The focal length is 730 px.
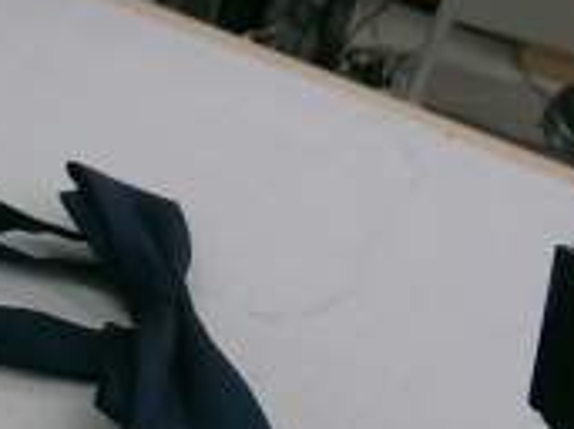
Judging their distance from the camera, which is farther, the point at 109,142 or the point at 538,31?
the point at 538,31

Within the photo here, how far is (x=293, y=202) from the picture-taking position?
1.044 ft

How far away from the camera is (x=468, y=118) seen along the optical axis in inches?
86.16

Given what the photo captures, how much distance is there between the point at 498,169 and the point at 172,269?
0.727 ft

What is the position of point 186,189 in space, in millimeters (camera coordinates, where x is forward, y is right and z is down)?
(305, -43, -11)

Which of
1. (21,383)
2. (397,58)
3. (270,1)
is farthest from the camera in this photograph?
(397,58)

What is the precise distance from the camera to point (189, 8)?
1.64m

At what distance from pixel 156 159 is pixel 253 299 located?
0.09 metres

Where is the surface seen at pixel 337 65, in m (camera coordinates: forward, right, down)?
(2.068, 0.127, -0.404)

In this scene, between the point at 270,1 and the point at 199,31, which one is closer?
the point at 199,31

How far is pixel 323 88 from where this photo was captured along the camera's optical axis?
0.42 meters

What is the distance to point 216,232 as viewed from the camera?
0.28 m

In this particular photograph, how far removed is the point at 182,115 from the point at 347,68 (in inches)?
72.23

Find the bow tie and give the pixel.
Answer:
(115, 326)

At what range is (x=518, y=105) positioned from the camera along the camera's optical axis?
92.63 inches

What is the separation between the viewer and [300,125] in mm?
379

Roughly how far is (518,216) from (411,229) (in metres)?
0.06

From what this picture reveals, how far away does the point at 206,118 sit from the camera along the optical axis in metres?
0.36
